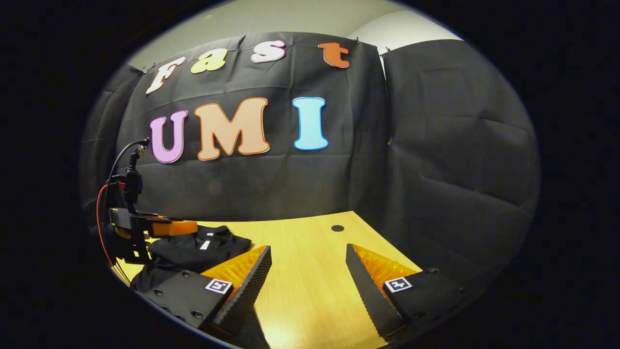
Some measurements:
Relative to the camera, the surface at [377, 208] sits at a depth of eighty-five centimetres.
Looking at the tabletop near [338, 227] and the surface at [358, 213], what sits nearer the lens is the tabletop near [338, 227].
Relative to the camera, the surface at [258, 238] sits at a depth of fifty-five centimetres.
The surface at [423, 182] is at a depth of sixty-one centimetres.
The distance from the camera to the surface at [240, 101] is fifty-seven centimetres.
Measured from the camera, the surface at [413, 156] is sixty-four centimetres away.
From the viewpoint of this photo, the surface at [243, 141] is sixty-three centimetres away.
